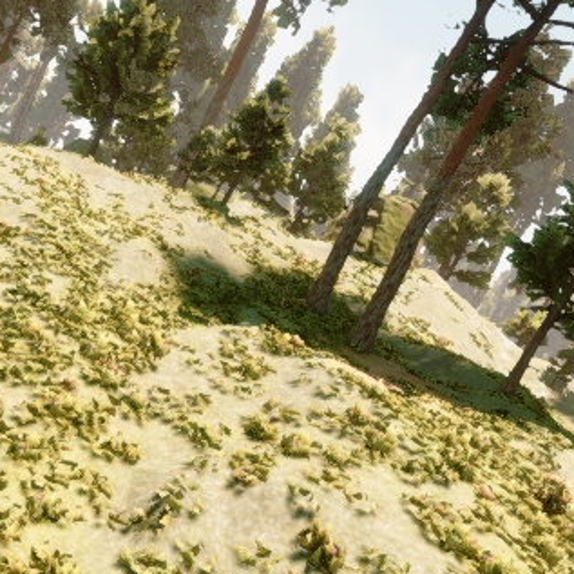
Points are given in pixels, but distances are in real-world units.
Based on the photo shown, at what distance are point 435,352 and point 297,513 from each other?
14028mm

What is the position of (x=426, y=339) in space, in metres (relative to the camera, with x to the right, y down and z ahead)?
(5.91, 2.48, 27.28)

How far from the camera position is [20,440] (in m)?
9.33

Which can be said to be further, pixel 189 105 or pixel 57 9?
pixel 189 105

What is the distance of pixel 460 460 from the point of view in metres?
11.8

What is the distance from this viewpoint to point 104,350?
12.2 metres

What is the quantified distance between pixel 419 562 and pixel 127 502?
4664 millimetres

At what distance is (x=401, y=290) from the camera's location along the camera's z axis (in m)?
30.7

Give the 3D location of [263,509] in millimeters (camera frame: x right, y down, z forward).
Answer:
(-412, 3637, 9214)

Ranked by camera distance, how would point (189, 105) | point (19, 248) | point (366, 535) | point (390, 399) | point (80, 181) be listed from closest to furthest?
point (366, 535) → point (390, 399) → point (19, 248) → point (80, 181) → point (189, 105)

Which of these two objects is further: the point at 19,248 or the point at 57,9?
the point at 57,9

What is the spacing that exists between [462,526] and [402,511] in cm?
90

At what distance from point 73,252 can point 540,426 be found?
46.4 ft

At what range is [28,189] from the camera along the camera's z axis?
19365mm

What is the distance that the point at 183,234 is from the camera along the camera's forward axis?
21.9m

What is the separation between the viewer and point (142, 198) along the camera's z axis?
23.6m

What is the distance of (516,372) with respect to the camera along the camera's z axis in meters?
19.3

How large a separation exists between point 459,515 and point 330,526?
2.82 metres

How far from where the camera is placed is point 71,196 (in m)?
20.8

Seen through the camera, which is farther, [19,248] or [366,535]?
[19,248]

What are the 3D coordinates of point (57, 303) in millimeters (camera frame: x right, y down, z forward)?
(-5759, 409, 13696)

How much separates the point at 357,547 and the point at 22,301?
9.42m

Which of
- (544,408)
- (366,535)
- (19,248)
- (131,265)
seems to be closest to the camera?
(366,535)
